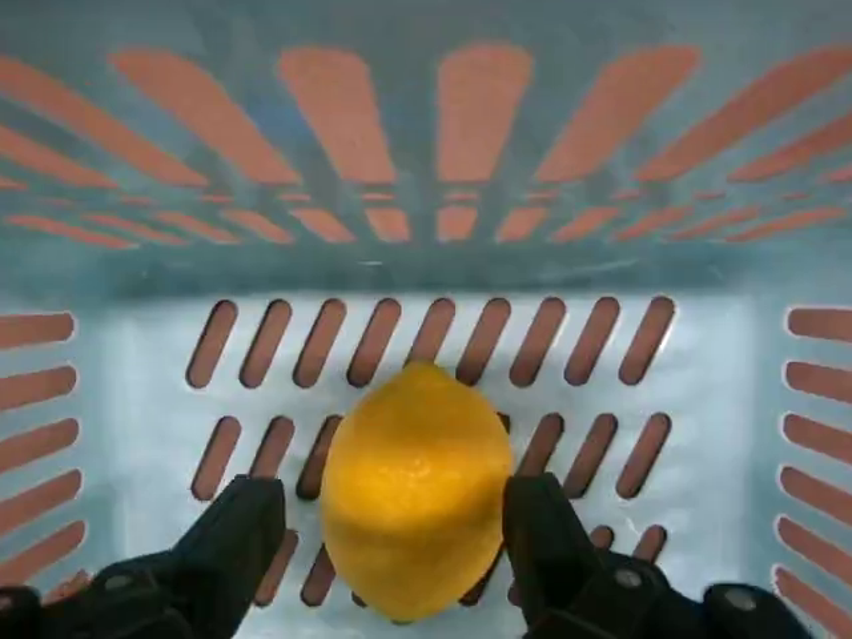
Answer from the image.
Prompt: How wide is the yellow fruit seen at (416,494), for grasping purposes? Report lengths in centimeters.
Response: About 7 centimetres.

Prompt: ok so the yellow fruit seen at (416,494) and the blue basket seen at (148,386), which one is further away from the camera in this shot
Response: The blue basket.

